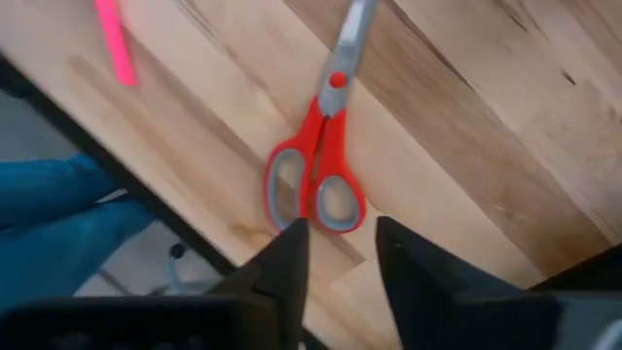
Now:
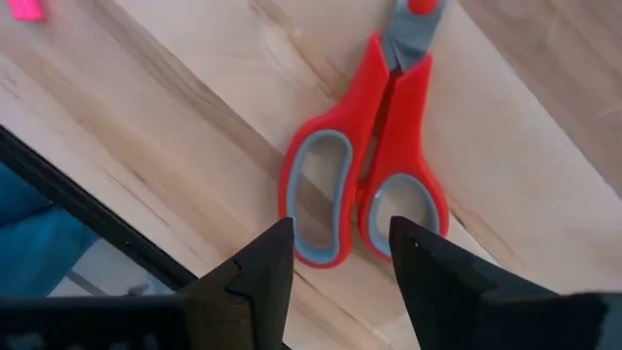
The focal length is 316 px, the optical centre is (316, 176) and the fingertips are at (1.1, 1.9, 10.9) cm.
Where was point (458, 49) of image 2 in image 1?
[360, 105]
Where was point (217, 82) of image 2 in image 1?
[228, 119]
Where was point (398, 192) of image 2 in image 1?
[335, 187]
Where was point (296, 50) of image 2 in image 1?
[273, 103]
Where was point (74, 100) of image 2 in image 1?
[146, 130]
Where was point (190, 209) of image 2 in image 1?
[208, 195]
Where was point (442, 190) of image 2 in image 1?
[360, 185]
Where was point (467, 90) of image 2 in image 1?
[368, 128]
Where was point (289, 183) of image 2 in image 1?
[269, 181]
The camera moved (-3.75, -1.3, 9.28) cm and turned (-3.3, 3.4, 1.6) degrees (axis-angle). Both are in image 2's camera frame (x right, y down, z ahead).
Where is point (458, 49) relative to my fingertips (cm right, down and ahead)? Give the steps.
Match in image 1: (360, 105)
Lens distortion: small
With the camera's turn undone = (360, 105) rotated by (3.3, -3.4, -1.6) degrees = (339, 85)
Parallax in x = 339 - 458 = -119 px
Pixels from centre = 339 - 316 = 23 px
Depth = (focal length × move right - pixels from centre × move ahead) / parallax = (316 × (-3.75) - 23 × 9.28) / (-119) = (-1185 - 213.44) / (-119) = -1398.44 / (-119) = 11.8 cm
Right of the camera = (x - centre x) × depth / focal length = (458 - 316) × 11.8 / 316 = 5.3 cm
Down from the camera = (y - centre y) × depth / focal length = (49 - 176) × 11.8 / 316 = -4.7 cm
Offset = (right, down, depth) - fingertips = (5.3, -4.7, 11.8) - (1.1, 1.9, 10.9) = (4.2, -6.6, 0.9) cm
Is that point where the fingertips would close? no
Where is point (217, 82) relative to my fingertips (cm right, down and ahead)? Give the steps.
Match in image 1: (228, 119)
Lens distortion: small
With the camera's turn undone = (228, 119) rotated by (3.3, -3.4, -1.6) degrees = (204, 102)
Parallax in y = 102 - 82 = 20 px
Pixels from centre = 102 - 176 = -74 px
Depth = (focal length × move down - pixels from centre × move ahead) / parallax = (316 × (-1.3) - (-74) × 9.28) / 20 = (-410.8 - (-686.72)) / 20 = 275.92 / 20 = 13.8 cm
Right of the camera = (x - centre x) × depth / focal length = (217 - 316) × 13.8 / 316 = -4.3 cm
Down from the camera = (y - centre y) × depth / focal length = (82 - 176) × 13.8 / 316 = -4.1 cm
Offset = (right, down, depth) - fingertips = (-4.3, -4.1, 13.8) - (1.1, 1.9, 10.9) = (-5.4, -6.0, 2.9) cm
Is that point where the fingertips would close? no
